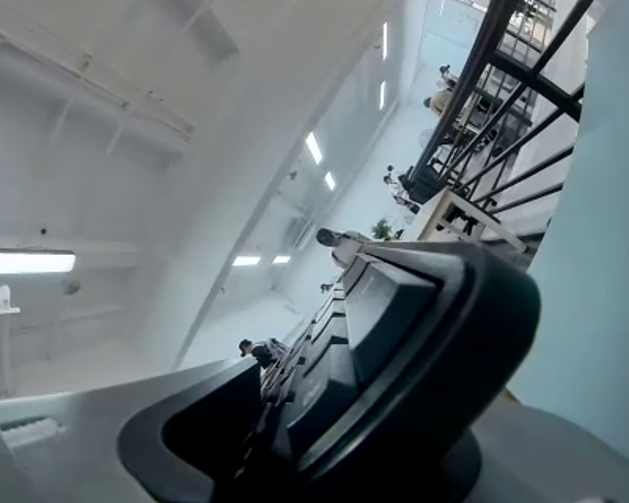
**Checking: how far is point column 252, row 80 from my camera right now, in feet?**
~7.6 feet.

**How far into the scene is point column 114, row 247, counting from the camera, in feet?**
~6.7 feet.

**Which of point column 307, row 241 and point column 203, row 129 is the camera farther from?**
Point column 307, row 241.

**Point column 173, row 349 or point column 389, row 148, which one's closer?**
Point column 173, row 349.

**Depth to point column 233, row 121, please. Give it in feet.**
~7.8 feet.

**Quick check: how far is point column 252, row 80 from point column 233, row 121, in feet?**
~1.8 feet.

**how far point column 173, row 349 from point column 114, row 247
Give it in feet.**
~4.9 feet.

